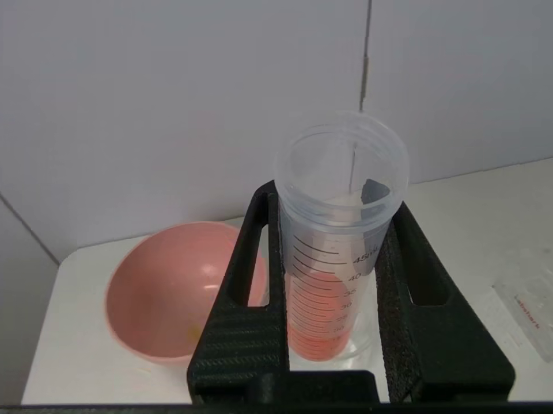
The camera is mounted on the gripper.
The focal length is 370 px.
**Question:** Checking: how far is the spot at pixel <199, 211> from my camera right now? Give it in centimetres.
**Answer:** About 48.6 centimetres.

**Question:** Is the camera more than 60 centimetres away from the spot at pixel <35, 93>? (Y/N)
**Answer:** N.

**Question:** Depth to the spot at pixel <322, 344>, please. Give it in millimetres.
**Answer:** About 146 millimetres.

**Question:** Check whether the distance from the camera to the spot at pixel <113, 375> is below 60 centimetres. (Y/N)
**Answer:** Y.

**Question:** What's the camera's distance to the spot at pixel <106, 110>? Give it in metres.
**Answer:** About 0.364 metres.

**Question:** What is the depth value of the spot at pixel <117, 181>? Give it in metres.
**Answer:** About 0.427 metres.

